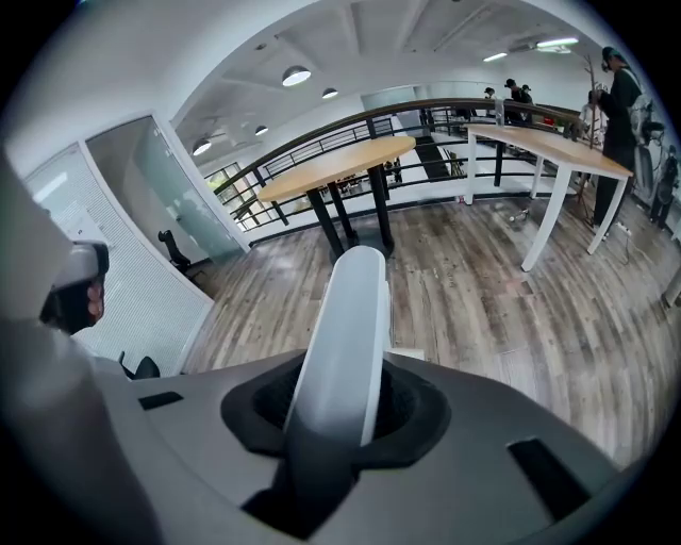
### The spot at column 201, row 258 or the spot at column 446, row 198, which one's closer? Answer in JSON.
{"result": "spot at column 446, row 198"}

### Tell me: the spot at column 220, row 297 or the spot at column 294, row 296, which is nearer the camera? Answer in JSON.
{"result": "spot at column 294, row 296"}

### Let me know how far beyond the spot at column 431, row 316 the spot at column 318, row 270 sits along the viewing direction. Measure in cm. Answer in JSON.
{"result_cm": 56}

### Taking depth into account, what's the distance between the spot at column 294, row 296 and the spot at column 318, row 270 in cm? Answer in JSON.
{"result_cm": 29}

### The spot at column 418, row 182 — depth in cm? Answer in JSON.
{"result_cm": 149}

